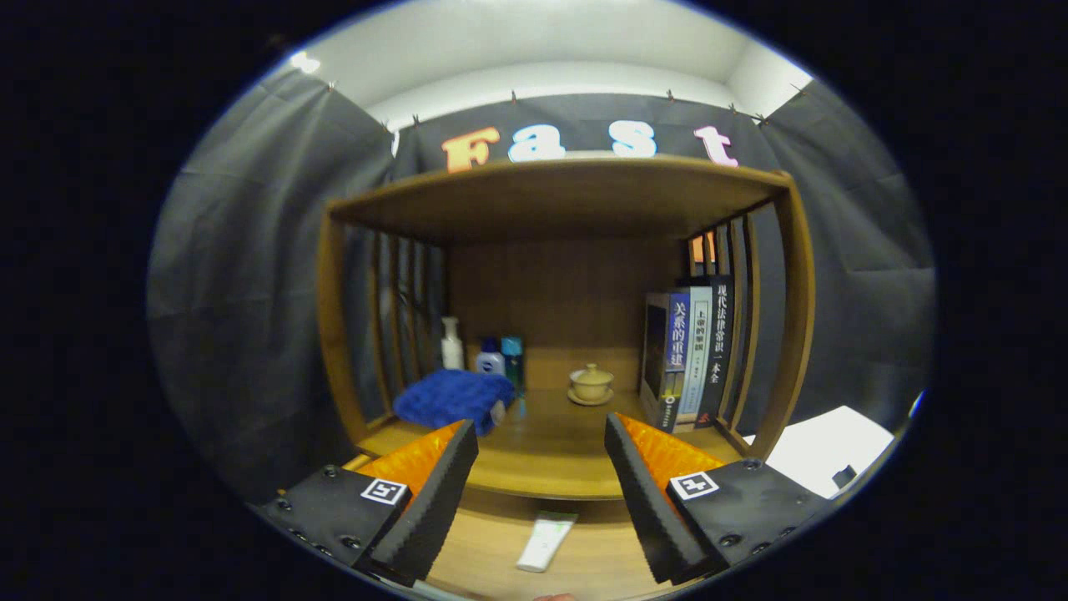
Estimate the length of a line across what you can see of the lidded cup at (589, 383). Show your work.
True span ≈ 8.2 cm
Opposite edges: (571, 383), (613, 385)
Span in pixels = √((613 − 571)² + (385 − 383)²) = 42 px
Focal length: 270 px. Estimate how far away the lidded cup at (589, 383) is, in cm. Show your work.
Depth = focal length × true span ÷ span in pixels = 270 × 8.2 ÷ 42 = 52.7 cm
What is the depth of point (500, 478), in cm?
28.1
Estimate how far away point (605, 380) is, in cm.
50.3
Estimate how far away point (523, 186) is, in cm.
29.3
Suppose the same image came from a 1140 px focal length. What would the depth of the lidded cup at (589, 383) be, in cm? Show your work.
Depth = focal length × true span ÷ span in pixels = 1140 × 8.2 ÷ 42 = 222.6 cm
